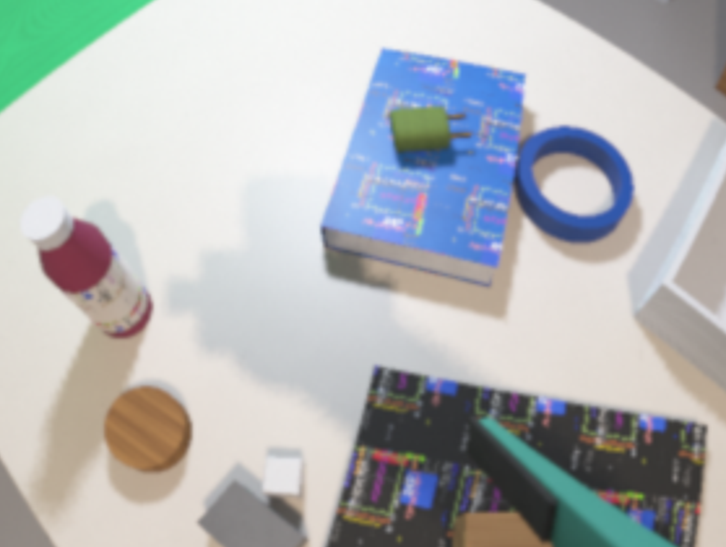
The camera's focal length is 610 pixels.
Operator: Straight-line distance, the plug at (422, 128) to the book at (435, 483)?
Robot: 9.9 in
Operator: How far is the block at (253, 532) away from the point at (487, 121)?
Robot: 13.8 in
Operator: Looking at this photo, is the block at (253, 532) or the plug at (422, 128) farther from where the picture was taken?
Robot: the plug
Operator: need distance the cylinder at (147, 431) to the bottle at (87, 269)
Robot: 4.7 in
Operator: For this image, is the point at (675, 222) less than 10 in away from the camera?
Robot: no
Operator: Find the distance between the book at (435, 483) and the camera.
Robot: 14.8 in
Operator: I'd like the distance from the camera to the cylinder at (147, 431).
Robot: 15.3 in
